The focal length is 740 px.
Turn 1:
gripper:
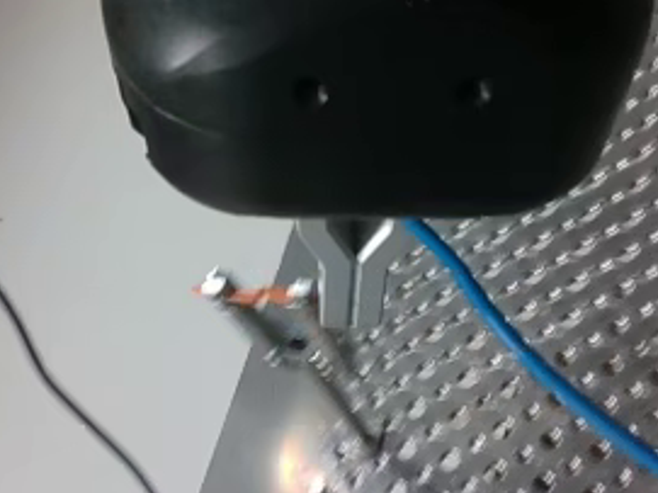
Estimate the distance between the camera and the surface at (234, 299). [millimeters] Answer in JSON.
{"result_mm": 215}
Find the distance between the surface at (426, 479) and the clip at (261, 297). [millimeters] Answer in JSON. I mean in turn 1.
{"result_mm": 164}
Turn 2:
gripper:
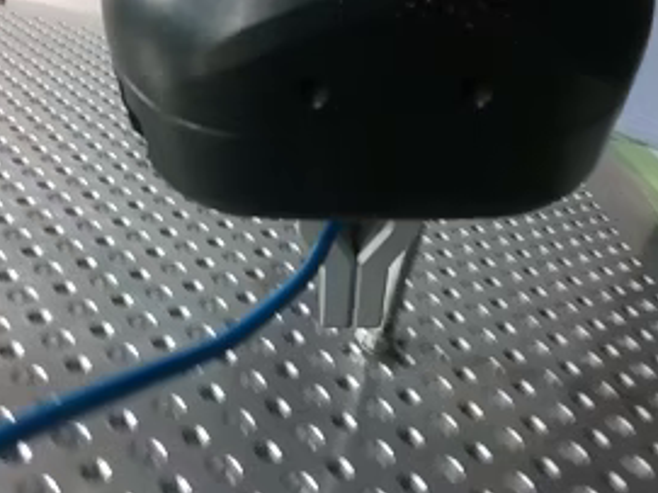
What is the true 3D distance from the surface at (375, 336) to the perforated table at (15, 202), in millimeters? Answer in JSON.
{"result_mm": 158}
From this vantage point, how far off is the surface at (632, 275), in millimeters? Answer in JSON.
{"result_mm": 365}
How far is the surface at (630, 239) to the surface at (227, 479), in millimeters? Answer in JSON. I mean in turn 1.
{"result_mm": 228}
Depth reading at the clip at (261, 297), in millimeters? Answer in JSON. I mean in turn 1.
{"result_mm": 214}
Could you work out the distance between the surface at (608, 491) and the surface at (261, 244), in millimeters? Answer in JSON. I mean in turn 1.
{"result_mm": 231}
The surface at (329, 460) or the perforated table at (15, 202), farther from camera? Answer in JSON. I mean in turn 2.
{"result": "perforated table at (15, 202)"}
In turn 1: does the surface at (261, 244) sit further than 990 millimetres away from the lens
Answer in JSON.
{"result": false}
